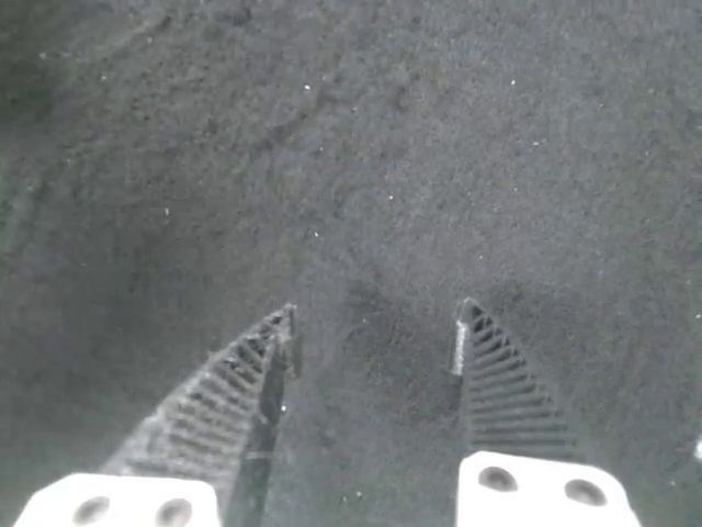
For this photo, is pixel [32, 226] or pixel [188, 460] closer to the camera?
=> pixel [188, 460]
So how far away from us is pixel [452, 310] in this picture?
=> around 0.145 m
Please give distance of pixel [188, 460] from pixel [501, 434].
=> around 0.054 m
